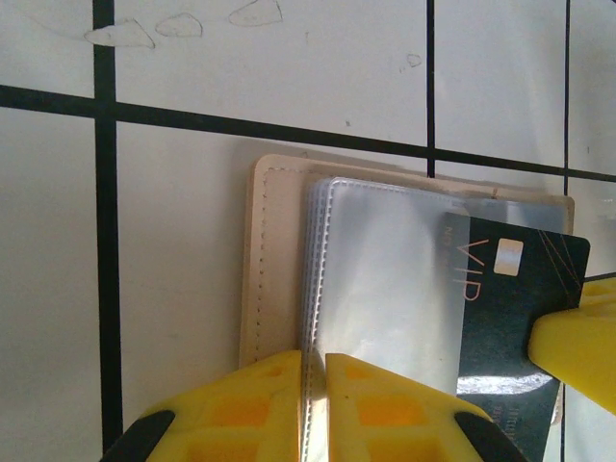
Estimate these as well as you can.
Which half of the photo would a careless crop have to discard to lose the dark card located at (x=520, y=279), left or right?
right

The dark card located at (x=520, y=279) lands on which side, left or right, if the image is flipped side-to-side?
left

